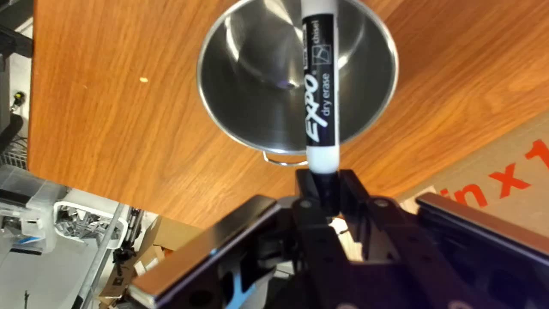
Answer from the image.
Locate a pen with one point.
(321, 86)
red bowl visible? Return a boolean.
False
